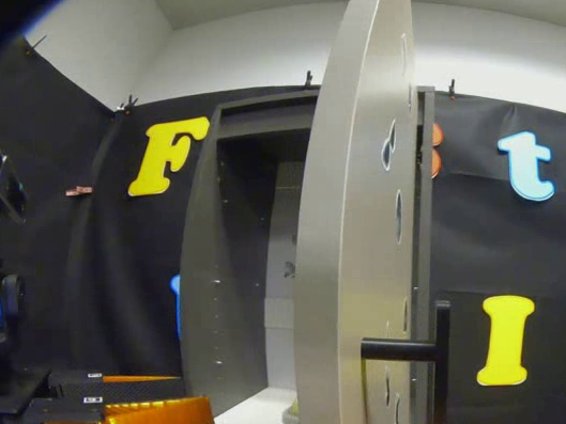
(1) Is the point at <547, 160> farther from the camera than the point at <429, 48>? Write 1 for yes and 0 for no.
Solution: 0
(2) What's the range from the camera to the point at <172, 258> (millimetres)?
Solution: About 897 millimetres.
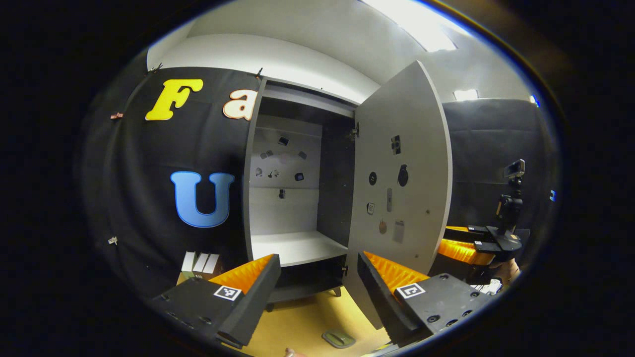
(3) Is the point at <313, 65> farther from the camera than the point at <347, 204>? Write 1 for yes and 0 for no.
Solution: 1
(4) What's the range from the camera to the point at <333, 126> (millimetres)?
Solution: About 702 millimetres.
